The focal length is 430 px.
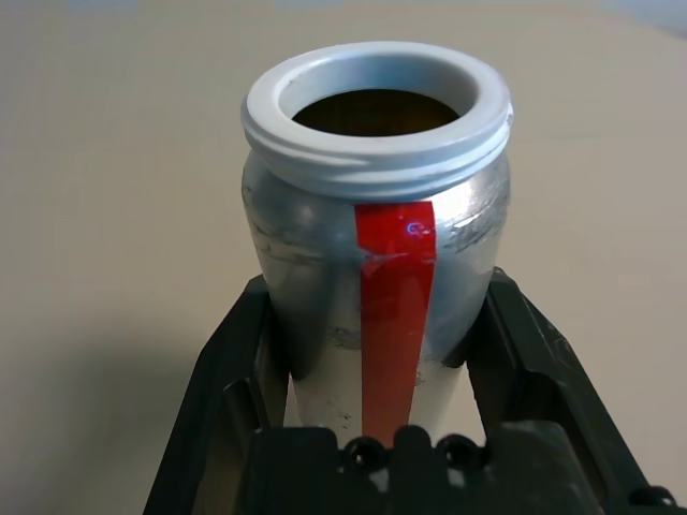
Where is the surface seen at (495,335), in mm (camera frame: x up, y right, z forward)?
(-16, 31, 88)

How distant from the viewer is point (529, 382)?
76mm

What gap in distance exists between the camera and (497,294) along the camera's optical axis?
0.311ft

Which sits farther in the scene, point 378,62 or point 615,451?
point 378,62

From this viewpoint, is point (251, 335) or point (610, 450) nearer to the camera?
point (610, 450)

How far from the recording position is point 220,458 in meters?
0.071

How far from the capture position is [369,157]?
61mm

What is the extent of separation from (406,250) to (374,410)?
0.048 m

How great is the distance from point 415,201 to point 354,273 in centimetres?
1.5

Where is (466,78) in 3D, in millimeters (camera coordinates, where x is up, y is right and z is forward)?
(34, 23, 78)

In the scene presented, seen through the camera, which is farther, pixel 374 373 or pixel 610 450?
pixel 374 373

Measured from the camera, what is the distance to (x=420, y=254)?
0.221 ft

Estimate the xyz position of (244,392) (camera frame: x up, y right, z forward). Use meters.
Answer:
(-0.025, -0.019, 0.079)

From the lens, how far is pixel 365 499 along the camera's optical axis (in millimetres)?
54

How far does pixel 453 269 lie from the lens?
7.2 cm

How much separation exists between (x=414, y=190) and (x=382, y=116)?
36 mm

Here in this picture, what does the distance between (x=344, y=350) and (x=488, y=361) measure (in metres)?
0.032

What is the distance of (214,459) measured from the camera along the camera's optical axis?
0.222 feet

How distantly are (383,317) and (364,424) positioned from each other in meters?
0.040

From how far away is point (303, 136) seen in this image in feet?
0.209

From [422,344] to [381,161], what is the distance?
0.040 metres
